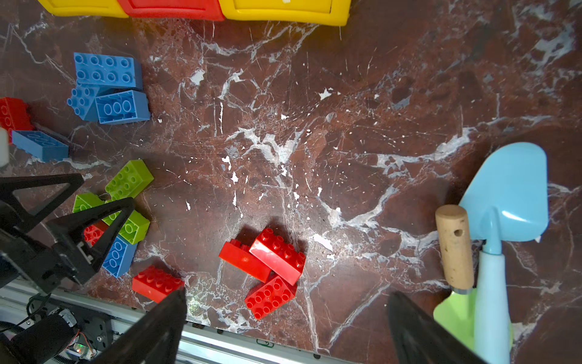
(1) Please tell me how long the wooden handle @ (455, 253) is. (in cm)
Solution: About 8.1cm.
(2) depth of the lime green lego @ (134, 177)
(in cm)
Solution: About 27.9cm.
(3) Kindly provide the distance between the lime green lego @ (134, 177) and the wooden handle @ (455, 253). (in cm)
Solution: About 37.7cm.
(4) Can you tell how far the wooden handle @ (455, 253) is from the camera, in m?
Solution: About 0.188m.
